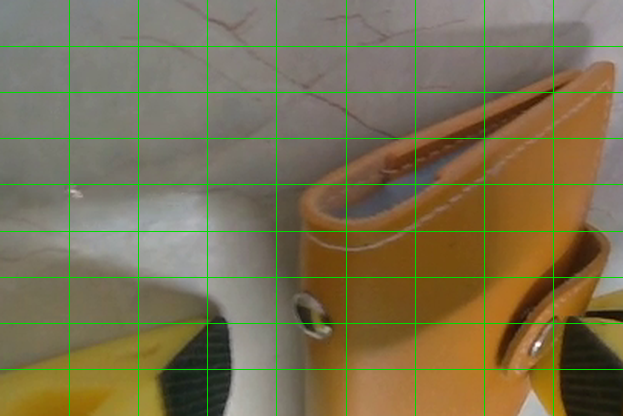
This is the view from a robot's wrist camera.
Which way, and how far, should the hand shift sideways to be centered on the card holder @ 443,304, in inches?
0.3in right
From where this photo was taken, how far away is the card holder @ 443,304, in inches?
3.7in
